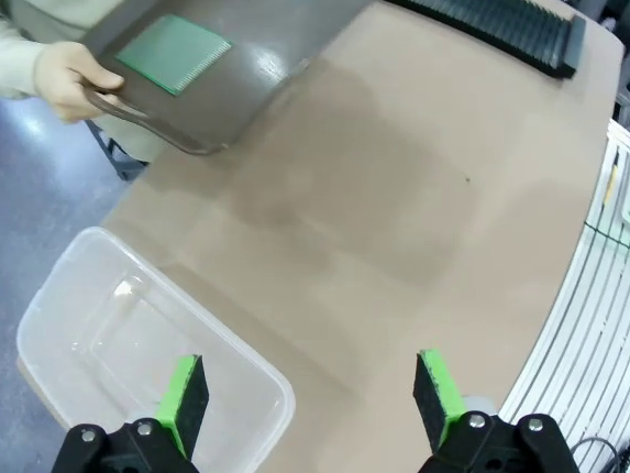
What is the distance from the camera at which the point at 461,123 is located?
0.55 metres

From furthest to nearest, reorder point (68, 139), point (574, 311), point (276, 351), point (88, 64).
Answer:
point (68, 139), point (574, 311), point (276, 351), point (88, 64)

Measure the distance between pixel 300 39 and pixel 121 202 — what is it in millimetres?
372

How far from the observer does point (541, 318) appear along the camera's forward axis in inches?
17.88

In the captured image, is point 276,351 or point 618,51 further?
point 618,51

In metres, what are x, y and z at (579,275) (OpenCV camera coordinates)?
(0.474, 0.069, 0.596)

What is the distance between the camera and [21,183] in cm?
163.0

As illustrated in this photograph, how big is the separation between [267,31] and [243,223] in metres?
0.26

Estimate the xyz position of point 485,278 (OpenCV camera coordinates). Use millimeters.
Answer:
(220, 54, 477)

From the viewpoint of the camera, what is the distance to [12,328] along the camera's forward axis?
1.40 meters

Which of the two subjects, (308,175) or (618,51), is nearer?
(308,175)

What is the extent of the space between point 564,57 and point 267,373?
67.3cm

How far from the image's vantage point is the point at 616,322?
0.56m

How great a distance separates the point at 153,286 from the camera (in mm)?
500

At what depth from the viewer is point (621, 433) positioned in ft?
1.62

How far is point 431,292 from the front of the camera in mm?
477

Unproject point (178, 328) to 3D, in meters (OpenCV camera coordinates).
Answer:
(-0.175, 0.118, 0.480)

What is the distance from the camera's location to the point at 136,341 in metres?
0.48

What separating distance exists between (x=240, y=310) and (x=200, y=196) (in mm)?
173

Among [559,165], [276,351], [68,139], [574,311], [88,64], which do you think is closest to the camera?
[88,64]

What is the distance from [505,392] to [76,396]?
538mm

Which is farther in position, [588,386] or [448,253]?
[588,386]

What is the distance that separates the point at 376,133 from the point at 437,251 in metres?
0.19
